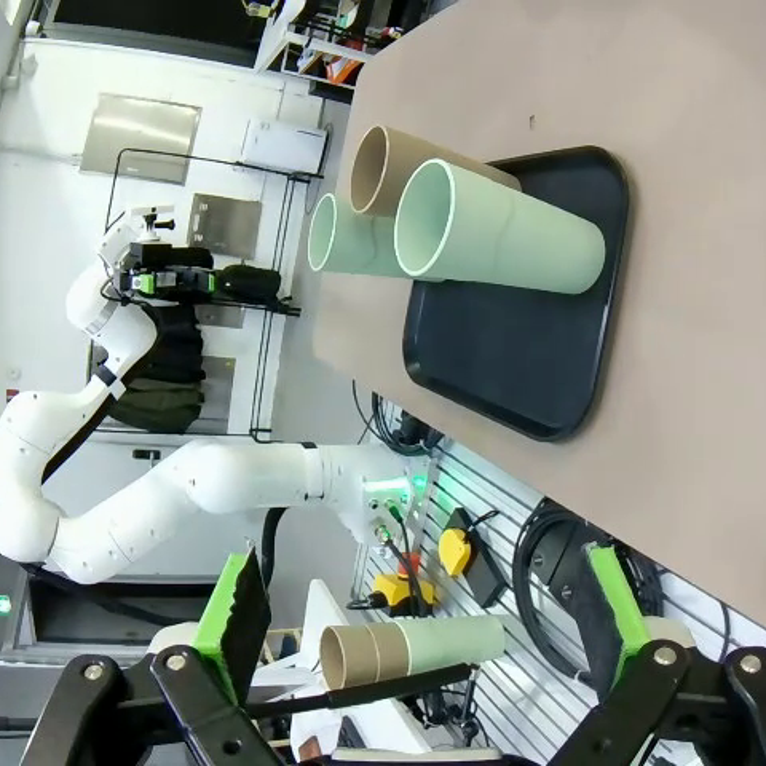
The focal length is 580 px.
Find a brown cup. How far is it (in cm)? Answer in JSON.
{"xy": [347, 645], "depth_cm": 65.6}
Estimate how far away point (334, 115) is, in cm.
381.5
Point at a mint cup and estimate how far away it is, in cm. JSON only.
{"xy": [468, 227], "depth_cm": 37.8}
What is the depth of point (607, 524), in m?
0.44
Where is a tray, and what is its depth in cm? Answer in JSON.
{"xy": [514, 355], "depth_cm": 55.6}
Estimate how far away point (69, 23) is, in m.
3.11
